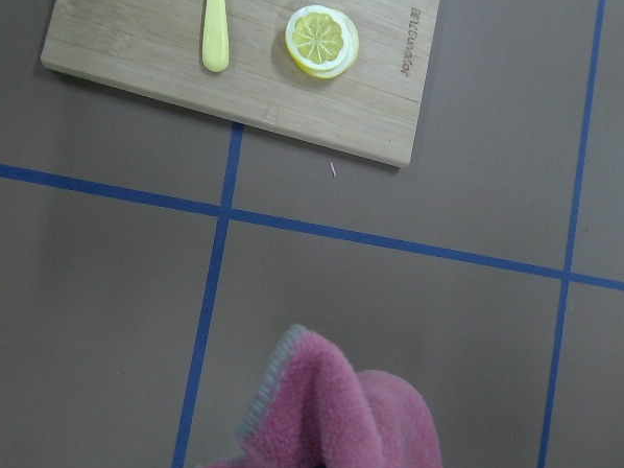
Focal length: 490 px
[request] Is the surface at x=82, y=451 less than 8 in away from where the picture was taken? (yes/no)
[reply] No.
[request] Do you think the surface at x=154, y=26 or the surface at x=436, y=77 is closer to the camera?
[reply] surface at x=154, y=26
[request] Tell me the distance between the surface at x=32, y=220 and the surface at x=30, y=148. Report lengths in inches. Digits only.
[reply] 2.3
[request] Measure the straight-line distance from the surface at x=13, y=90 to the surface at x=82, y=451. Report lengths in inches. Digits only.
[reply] 11.6
